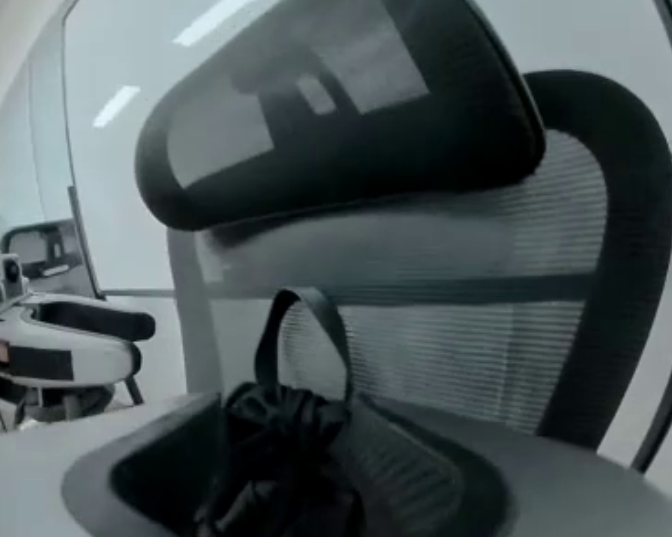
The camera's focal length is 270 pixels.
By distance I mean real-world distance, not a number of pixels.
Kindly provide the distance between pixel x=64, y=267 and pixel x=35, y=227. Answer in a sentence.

The actual distance between pixel x=64, y=267 and pixel x=35, y=227 is close to 185 mm.

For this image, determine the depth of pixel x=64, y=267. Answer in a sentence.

Pixel x=64, y=267 has a depth from the camera of 705 mm.

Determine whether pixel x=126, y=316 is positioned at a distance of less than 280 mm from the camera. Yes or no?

Yes

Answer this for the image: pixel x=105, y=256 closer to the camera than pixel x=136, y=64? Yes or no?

No

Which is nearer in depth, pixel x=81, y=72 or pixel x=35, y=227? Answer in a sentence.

Of pixel x=35, y=227 and pixel x=81, y=72, the one nearer the lens is pixel x=81, y=72.

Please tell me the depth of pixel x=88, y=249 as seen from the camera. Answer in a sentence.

The camera depth at pixel x=88, y=249 is 600 mm.

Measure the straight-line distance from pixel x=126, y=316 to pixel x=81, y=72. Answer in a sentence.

As the crow flies, pixel x=126, y=316 to pixel x=81, y=72 is 798 mm.

